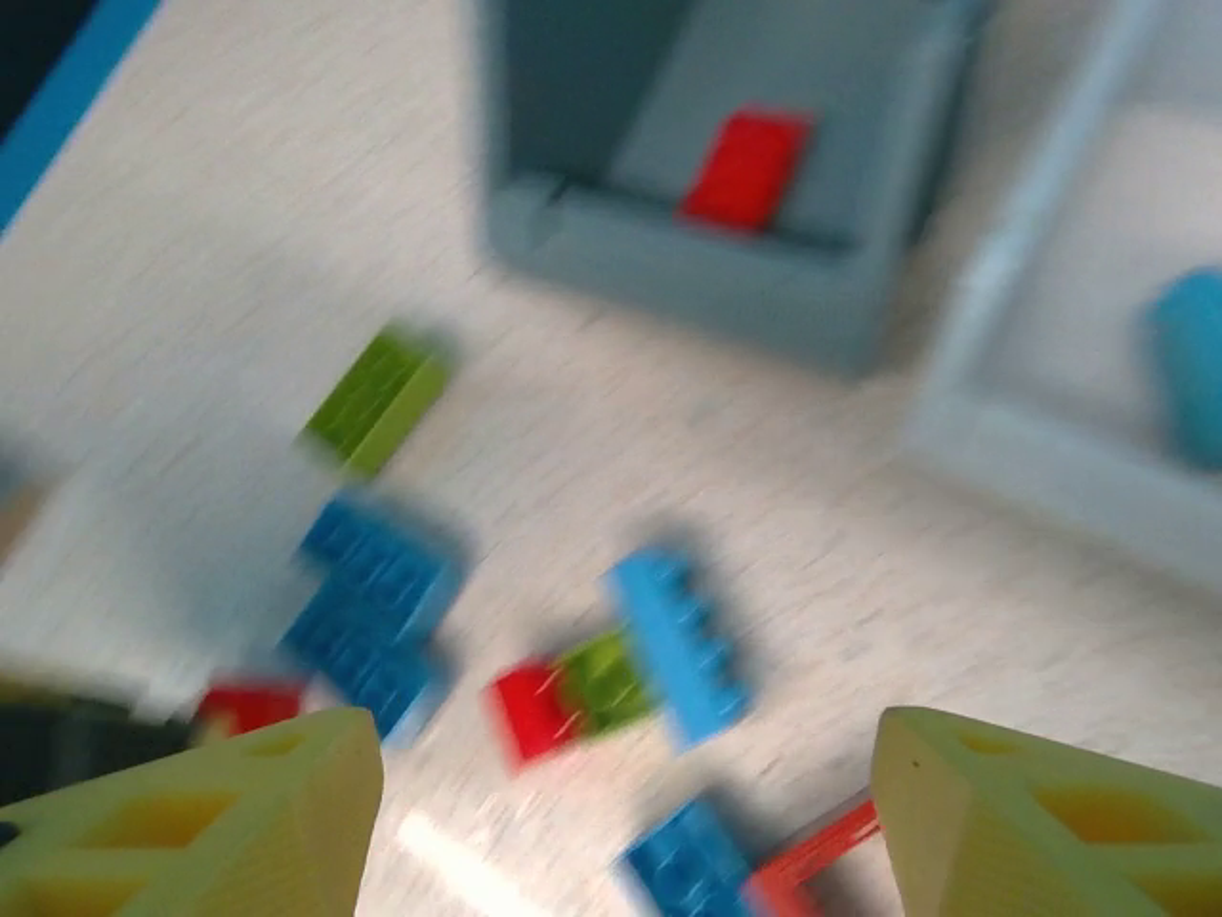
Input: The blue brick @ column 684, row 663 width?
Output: 0.9 inches.
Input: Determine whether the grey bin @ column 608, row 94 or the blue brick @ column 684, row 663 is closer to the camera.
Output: The blue brick.
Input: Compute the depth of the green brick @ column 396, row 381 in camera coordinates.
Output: 12.5 inches.
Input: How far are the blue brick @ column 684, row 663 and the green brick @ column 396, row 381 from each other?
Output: 6.7 inches.
